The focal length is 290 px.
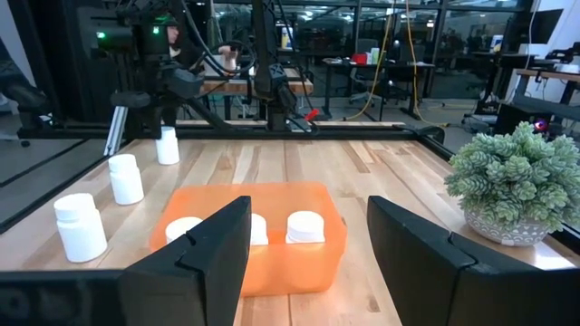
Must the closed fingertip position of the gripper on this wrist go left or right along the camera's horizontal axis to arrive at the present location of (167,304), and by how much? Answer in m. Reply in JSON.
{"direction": "left", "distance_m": 0.031}

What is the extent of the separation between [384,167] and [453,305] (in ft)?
1.913

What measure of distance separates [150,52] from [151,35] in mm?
28

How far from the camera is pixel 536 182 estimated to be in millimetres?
322

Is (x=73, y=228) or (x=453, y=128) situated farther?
(x=453, y=128)

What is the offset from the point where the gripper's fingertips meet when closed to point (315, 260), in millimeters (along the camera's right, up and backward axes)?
(16, -75, -170)

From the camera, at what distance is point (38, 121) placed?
742 millimetres

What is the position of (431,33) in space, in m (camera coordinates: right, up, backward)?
(1.840, 1.633, -3.721)

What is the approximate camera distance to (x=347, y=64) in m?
3.454

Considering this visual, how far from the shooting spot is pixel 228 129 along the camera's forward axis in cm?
77.8

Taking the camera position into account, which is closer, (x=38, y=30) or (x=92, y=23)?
(x=92, y=23)

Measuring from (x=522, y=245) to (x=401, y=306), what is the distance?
39.5 centimetres

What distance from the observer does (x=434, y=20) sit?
367.5 centimetres

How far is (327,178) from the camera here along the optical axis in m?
0.565

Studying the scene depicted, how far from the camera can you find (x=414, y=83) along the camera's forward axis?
3.843 m

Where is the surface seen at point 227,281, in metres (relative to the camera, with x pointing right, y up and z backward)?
(-0.016, -0.032, -0.080)

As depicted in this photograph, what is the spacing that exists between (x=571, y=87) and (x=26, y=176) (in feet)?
16.108

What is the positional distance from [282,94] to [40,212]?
1.680 feet

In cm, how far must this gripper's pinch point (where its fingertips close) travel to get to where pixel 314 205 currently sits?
27.6

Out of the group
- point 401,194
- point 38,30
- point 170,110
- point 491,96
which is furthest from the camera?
point 491,96

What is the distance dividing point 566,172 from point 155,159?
0.669 m

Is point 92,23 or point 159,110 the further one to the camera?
point 159,110

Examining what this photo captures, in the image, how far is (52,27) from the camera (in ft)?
10.517

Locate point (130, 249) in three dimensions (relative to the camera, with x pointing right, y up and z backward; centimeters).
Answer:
(-19.5, -10.9, -36.4)

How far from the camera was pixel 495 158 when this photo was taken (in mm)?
352

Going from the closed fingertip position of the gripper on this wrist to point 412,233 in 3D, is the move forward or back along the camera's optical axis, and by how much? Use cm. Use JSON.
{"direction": "back", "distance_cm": 3.6}

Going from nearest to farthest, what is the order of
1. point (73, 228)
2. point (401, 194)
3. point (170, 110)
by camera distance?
point (73, 228)
point (401, 194)
point (170, 110)
